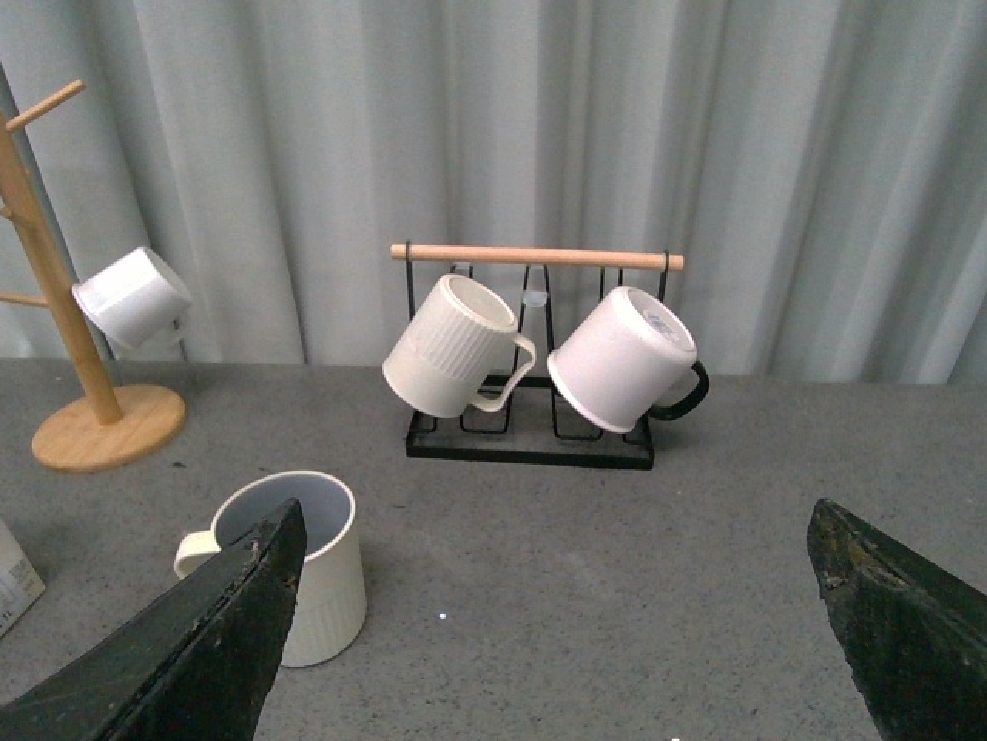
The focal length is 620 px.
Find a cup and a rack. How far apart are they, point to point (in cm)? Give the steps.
Cup: at (464, 324), depth ≈ 47.6 cm
Rack: at (535, 428), depth ≈ 60.3 cm
Offset in the image plane ≈ 11.0 cm
Depth offset = 60.3 − 47.6 = 12.7 cm
Total distance = √(offset in the image plane² + depth offset²) = √(11.0² + 12.7²) = 16.8 cm
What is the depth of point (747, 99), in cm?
58.3
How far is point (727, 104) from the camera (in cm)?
59.2
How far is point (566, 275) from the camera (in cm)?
58.7
